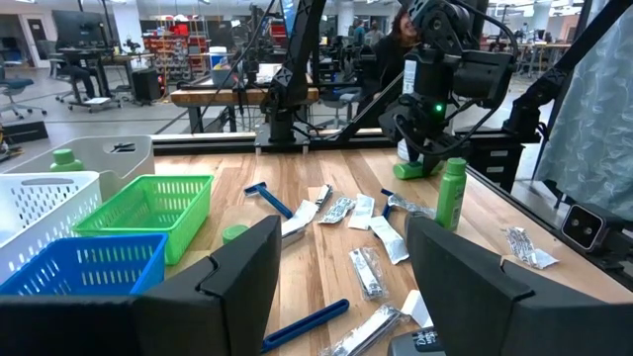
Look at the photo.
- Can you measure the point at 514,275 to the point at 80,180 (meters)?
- Somewhere around 0.480 meters.
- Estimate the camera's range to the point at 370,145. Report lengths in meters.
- I'd say 0.767 meters.
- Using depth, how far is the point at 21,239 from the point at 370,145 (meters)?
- roughly 0.635 meters
